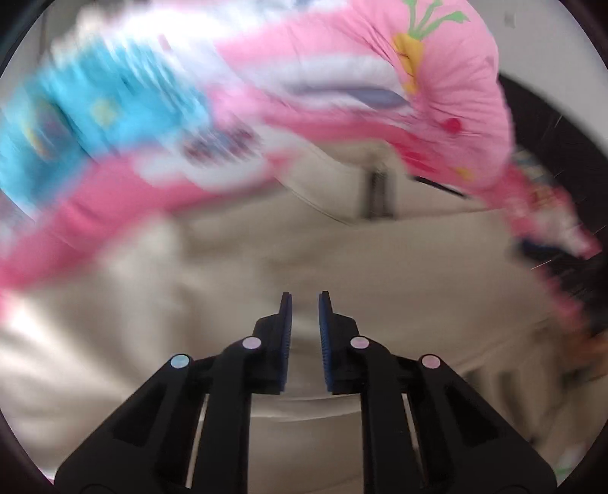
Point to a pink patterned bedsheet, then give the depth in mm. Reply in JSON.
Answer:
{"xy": [448, 95], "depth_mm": 323}

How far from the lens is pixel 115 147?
0.289 meters

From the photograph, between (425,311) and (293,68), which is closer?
(425,311)

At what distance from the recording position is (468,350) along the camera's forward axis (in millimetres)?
139

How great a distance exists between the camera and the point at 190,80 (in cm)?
33.1

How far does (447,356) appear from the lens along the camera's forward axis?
13.4 centimetres

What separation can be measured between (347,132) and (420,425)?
448mm

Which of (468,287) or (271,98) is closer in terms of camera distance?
(468,287)

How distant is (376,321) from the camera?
147mm

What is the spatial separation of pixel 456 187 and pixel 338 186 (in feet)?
0.839

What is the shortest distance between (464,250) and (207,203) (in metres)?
0.275

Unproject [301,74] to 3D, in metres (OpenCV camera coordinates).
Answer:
(-0.002, -0.299, 0.327)

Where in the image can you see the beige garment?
(236, 266)

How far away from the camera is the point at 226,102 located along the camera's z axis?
38.4cm

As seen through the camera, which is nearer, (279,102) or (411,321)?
(411,321)

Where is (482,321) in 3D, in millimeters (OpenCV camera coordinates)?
(166, 70, 159)

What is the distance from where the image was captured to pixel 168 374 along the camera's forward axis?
0.055 meters

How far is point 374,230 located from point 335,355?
152 millimetres

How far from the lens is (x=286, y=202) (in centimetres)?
20.9
